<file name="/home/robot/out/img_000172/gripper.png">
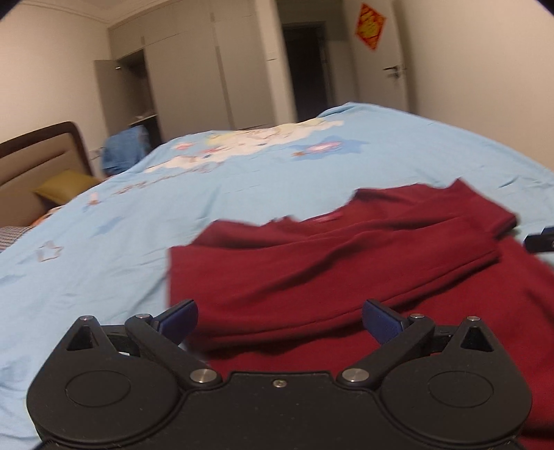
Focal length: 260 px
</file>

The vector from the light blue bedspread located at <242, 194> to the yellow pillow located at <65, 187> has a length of 141.6 centimeters.
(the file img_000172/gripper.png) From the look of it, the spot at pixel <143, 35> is 197.4 centimeters from the camera.
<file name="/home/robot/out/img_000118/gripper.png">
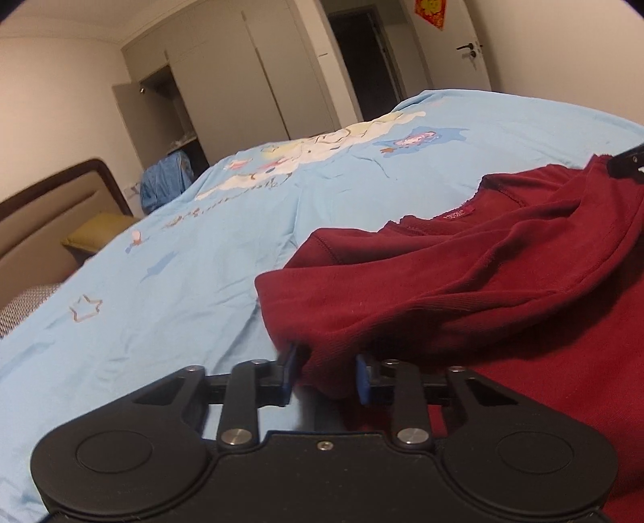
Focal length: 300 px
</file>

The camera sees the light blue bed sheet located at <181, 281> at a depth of 40.7 centimeters.
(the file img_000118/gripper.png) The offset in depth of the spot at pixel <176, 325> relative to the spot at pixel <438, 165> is -19.5 centimeters.
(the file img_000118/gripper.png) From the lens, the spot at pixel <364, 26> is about 318.6 centimeters away.
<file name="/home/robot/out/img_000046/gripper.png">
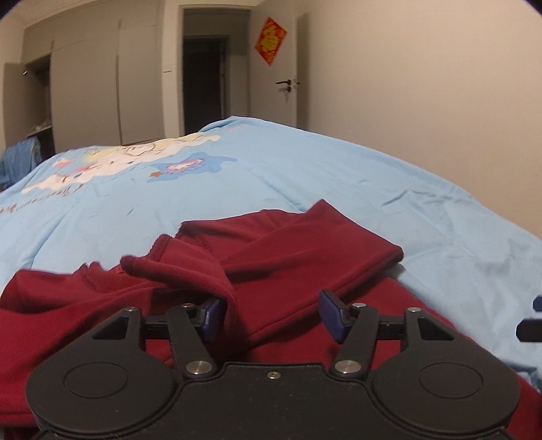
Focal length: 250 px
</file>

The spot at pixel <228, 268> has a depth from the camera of 24.2 centimeters.
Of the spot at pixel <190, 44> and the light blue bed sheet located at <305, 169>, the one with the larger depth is the spot at pixel <190, 44>.
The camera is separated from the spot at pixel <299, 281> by 22.9 centimeters.
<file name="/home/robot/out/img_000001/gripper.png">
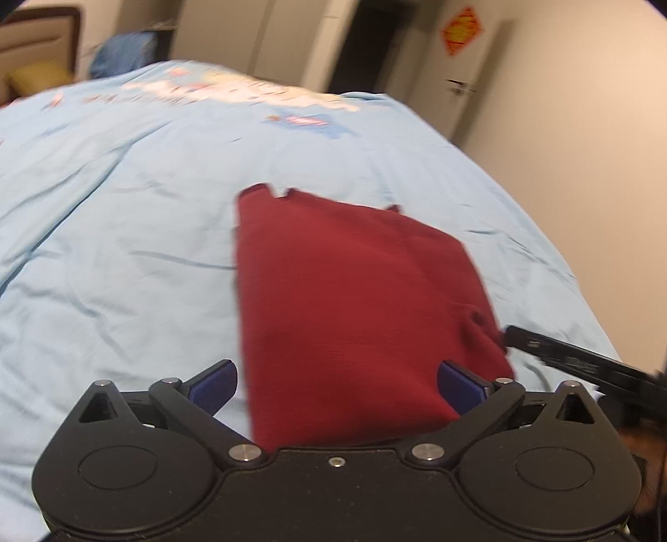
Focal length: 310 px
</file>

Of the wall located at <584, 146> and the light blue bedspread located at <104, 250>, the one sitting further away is the wall.
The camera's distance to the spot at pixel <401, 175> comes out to 61.5 centimeters.
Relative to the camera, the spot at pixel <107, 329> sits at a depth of 18.1 centimeters.
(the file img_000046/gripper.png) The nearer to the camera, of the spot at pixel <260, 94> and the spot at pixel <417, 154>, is the spot at pixel <417, 154>.
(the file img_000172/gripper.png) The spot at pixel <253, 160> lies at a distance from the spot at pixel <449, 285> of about 70.6 centimeters.
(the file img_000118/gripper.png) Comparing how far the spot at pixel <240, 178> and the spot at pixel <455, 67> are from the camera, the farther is the spot at pixel <455, 67>.
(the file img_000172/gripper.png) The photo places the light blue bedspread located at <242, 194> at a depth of 53.8 centimeters.
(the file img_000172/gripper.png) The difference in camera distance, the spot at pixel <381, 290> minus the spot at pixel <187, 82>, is -211.8 centimeters.
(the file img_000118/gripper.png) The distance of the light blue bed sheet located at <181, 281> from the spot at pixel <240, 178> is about 80.2 centimeters.
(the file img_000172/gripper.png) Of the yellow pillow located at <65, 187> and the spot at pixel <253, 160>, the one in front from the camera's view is the spot at pixel <253, 160>.
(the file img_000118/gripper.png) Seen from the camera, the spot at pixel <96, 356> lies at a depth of 29.3 centimeters.
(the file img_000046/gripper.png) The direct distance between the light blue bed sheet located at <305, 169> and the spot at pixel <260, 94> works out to 229.6 centimeters.
